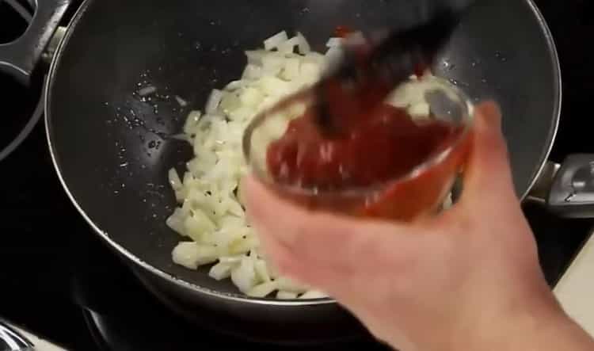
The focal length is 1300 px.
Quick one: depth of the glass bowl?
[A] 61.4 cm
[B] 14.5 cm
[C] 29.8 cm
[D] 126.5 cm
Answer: A
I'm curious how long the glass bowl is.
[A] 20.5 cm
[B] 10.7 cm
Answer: B
